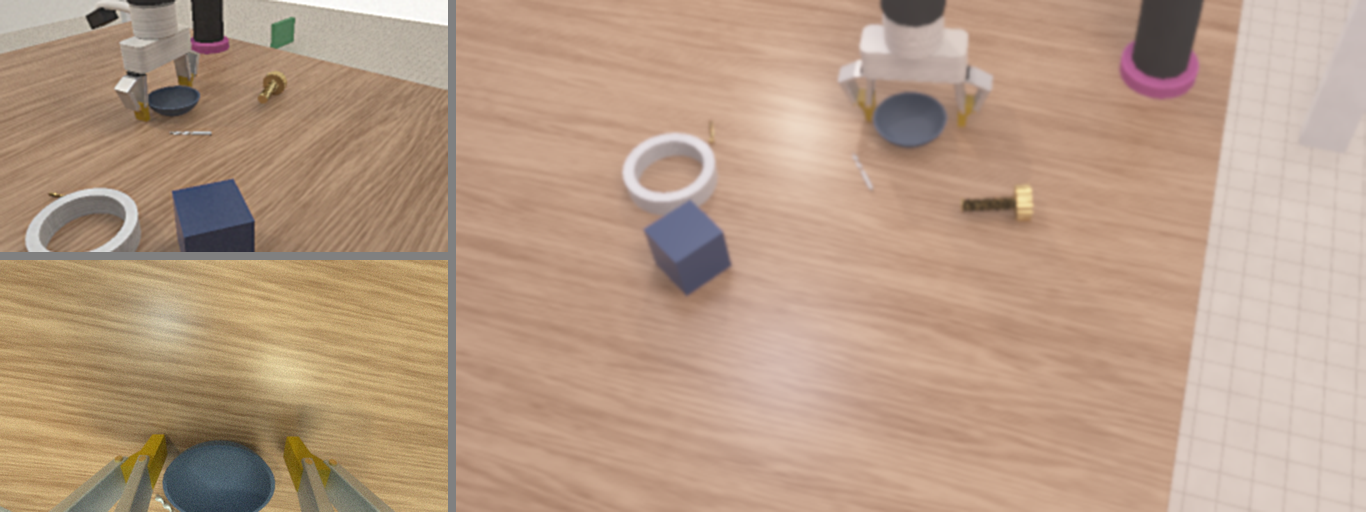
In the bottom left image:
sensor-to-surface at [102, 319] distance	109 mm
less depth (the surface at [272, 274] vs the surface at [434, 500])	the surface at [272, 274]
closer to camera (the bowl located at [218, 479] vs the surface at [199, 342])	the surface at [199, 342]
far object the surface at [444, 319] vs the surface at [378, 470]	the surface at [378, 470]
